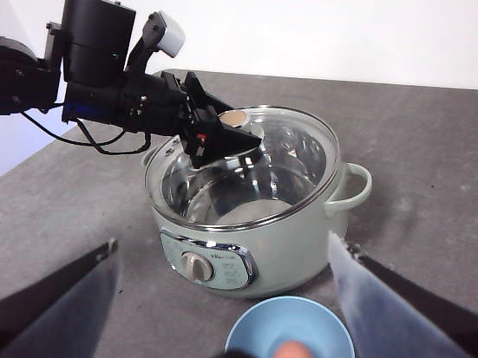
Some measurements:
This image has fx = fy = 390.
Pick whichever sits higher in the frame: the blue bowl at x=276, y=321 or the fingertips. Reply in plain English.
The fingertips are higher in the frame.

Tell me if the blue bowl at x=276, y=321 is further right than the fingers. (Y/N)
Y

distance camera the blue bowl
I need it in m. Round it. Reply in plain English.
The distance from the camera to the blue bowl is 0.41 m.

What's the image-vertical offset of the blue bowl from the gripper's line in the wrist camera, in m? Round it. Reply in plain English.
The gripper-frame vertical offset from the gripper line to the blue bowl comes out to 0.22 m down.

